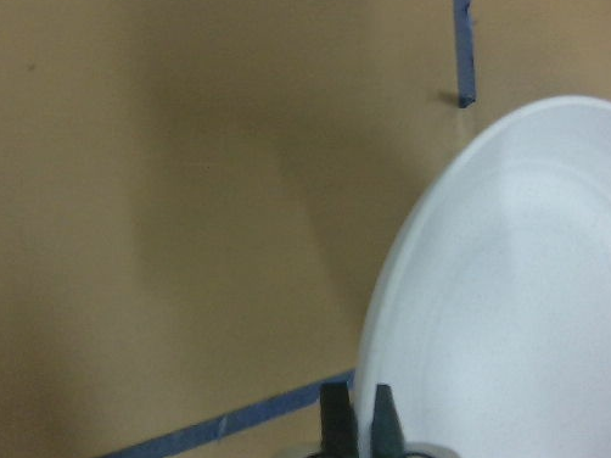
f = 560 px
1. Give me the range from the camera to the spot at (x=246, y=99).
It's roughly 22.8 centimetres from the lens.
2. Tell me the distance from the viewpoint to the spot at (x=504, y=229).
Its depth is about 17.8 centimetres.
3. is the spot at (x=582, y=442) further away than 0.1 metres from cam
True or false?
True.
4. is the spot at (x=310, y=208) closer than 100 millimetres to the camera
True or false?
False.
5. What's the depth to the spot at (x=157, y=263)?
About 22.5 centimetres.
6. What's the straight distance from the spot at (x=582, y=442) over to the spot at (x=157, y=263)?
About 17.4 centimetres.
